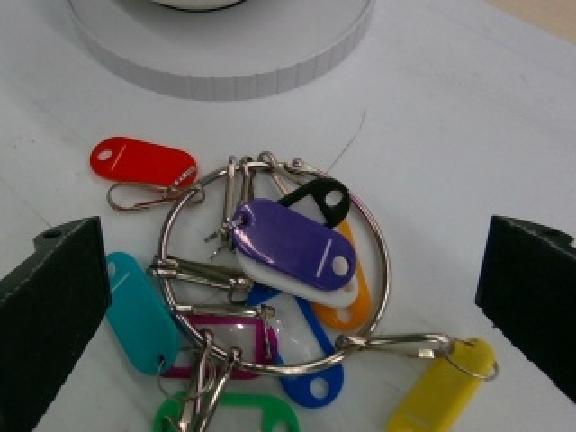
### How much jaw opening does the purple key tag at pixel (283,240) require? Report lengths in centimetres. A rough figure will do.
roughly 2 cm

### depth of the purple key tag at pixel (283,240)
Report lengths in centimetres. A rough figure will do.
roughly 13 cm

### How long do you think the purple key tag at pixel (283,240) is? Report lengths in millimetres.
roughly 47 mm

